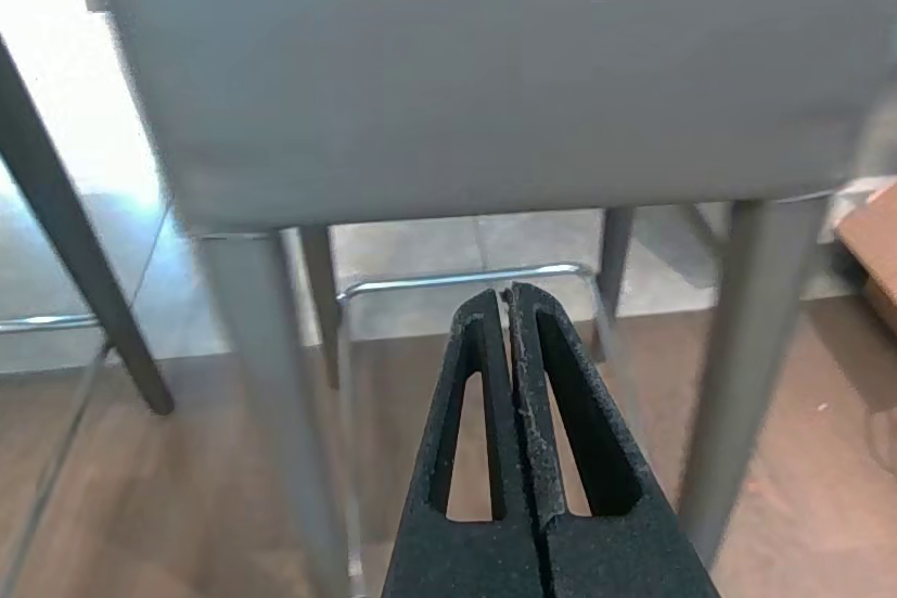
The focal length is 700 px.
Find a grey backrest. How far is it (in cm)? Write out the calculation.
Location: (382, 78)
Edge pixels: (135, 86), (878, 86)
Apparent span = 878 - 135 = 743 px
Real span ≈ 37.3 cm
Distance = focal length * real span / apparent span = 700 * 37.3 / 743 = 35.1 cm
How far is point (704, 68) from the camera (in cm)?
34.5
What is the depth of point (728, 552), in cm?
83.4
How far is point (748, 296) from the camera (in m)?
0.459
